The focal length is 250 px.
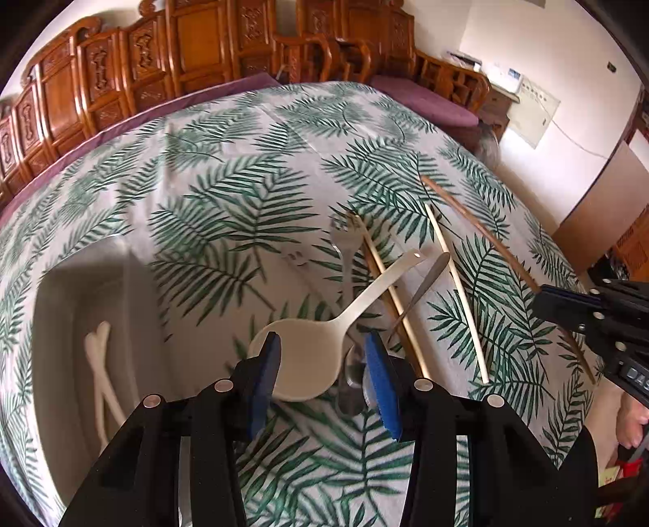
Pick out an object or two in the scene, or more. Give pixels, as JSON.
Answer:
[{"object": "grey tray", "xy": [53, 308]}]

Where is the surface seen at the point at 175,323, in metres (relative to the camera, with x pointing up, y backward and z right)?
(-0.037, -0.166, -0.115)

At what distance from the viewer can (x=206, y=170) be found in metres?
0.263

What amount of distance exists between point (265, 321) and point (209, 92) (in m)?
1.015

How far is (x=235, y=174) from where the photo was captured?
0.855ft

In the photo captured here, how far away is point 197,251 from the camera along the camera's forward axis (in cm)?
20.2

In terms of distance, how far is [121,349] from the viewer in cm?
14.6

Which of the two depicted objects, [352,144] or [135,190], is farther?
[352,144]

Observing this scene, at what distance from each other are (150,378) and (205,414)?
0.084m

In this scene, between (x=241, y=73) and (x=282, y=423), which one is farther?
(x=241, y=73)

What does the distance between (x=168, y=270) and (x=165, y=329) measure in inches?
2.19

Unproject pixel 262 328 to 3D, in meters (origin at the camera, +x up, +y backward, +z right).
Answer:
(-0.038, -0.173, -0.044)

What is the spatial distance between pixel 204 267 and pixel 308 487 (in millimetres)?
186

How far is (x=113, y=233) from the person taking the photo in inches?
8.05

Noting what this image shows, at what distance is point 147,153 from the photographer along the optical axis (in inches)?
11.37

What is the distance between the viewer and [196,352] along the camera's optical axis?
0.516 feet

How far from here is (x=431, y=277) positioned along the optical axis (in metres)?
0.207

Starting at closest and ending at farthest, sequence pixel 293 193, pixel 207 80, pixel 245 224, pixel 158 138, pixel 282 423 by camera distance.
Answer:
pixel 282 423, pixel 245 224, pixel 293 193, pixel 158 138, pixel 207 80
